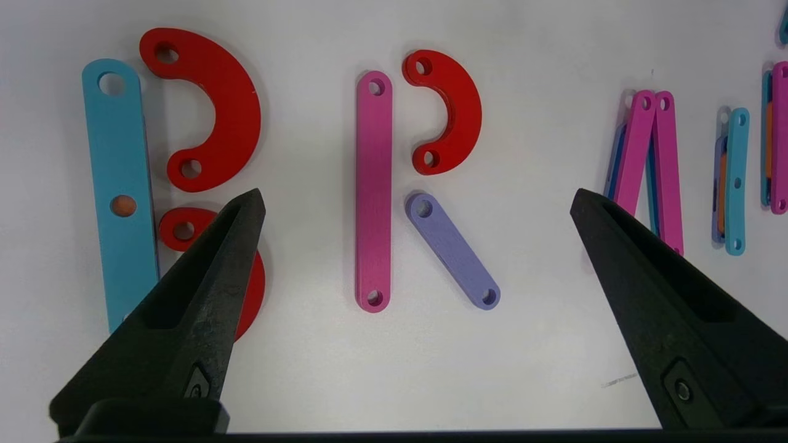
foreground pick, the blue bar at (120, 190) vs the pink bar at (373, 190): blue bar
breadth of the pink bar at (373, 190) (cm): 2
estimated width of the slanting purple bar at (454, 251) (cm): 2
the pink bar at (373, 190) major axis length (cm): 13
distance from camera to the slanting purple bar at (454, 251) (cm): 23
